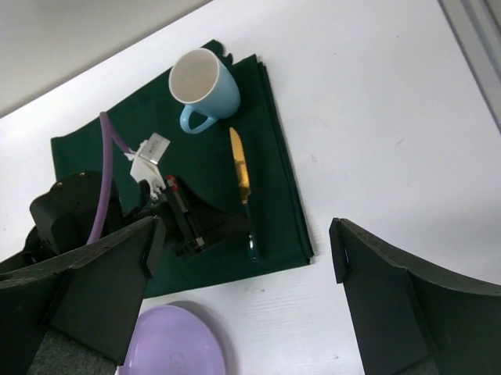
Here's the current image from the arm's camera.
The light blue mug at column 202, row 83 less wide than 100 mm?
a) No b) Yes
b
